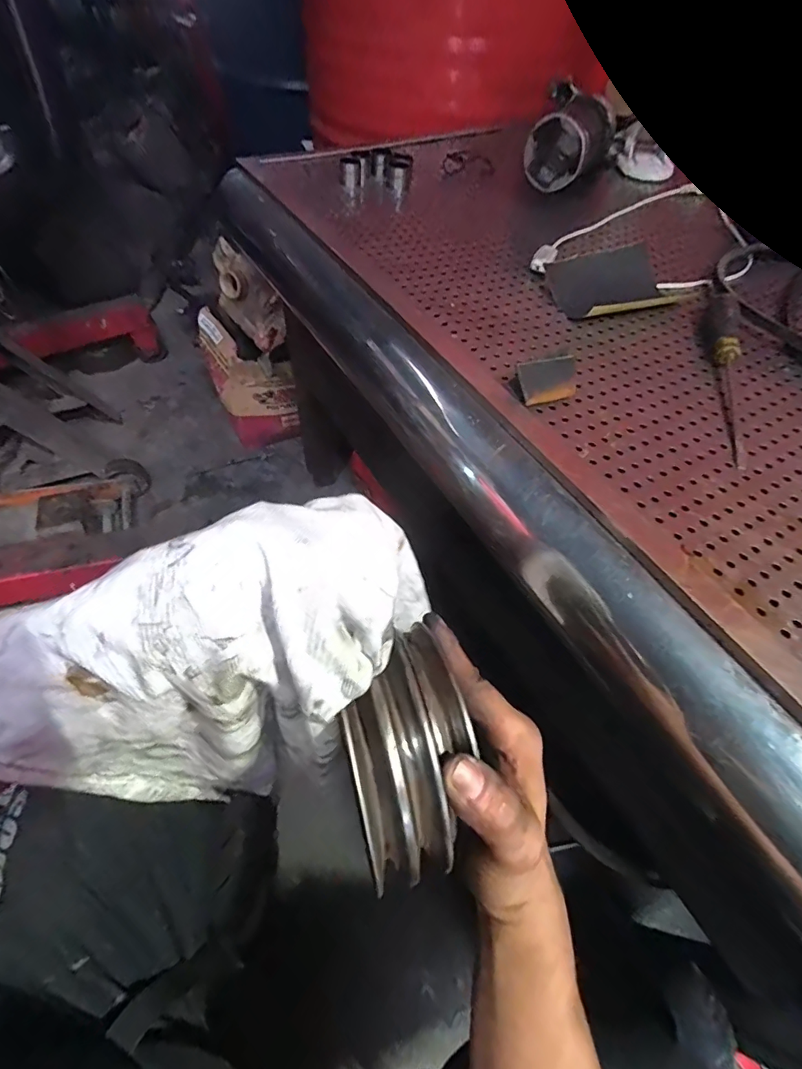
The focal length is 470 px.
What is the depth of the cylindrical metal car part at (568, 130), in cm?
65.9
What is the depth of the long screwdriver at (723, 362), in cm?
45.3
